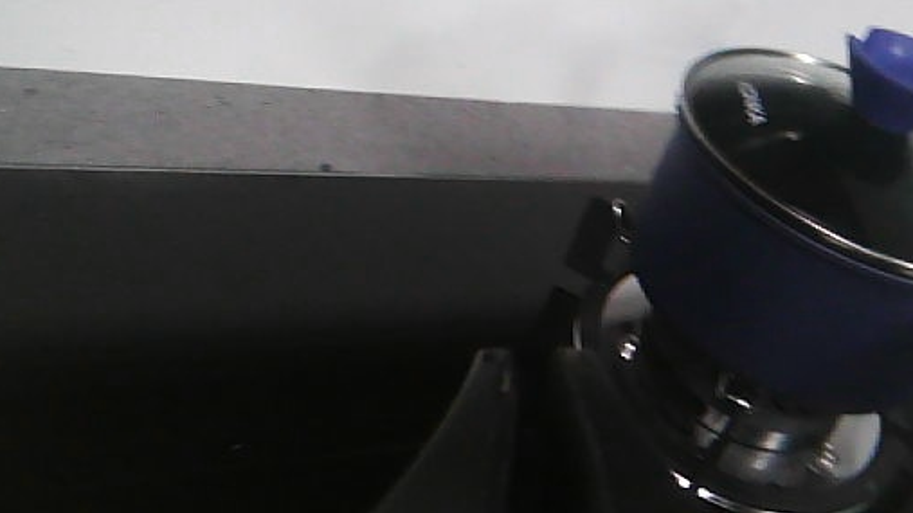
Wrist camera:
<question>How much more forward travel do the fingers need to be level with the pot at pixel x=832, y=238, in centimeters?</question>
<answer>19.4 centimetres</answer>
<question>How much more forward travel do the fingers need to be level with the blue lid knob at pixel x=908, y=85, in centimeters?</question>
<answer>23.7 centimetres</answer>
<question>Does the hand's line of travel pass the pot at pixel x=832, y=238 at a distance of 5 centimetres or less?</question>
<answer>No</answer>
